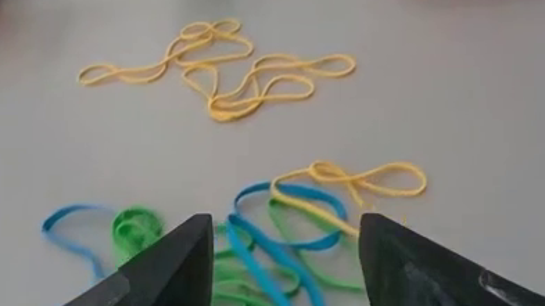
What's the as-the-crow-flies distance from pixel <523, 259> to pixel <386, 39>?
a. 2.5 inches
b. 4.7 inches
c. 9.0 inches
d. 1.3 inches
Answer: c.
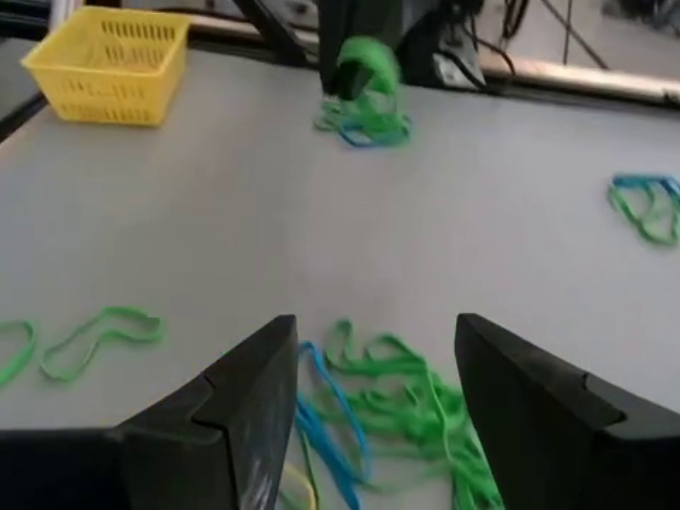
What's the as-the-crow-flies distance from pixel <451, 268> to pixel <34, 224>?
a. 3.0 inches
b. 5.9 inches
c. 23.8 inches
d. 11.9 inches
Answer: d.
